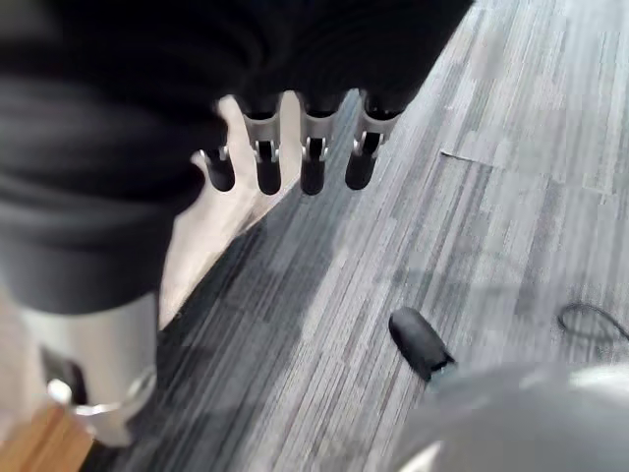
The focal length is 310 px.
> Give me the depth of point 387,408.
52.6 cm
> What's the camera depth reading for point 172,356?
63.5 cm
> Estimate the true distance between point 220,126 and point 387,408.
56.2 cm
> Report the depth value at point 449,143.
67.3 cm
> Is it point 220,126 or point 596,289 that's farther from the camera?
point 596,289
